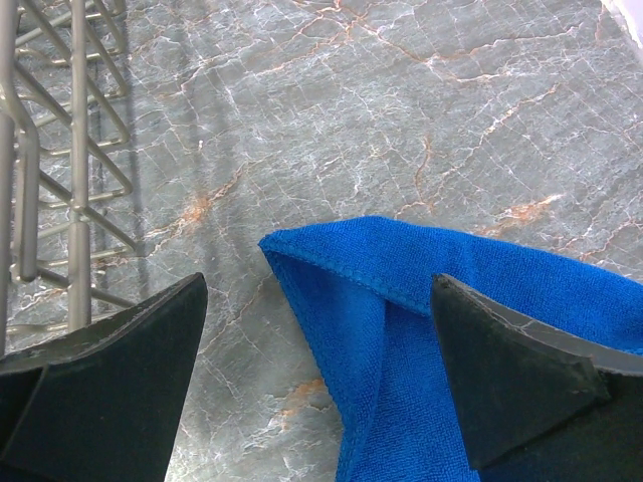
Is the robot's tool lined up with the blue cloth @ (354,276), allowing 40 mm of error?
yes

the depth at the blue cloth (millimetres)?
164

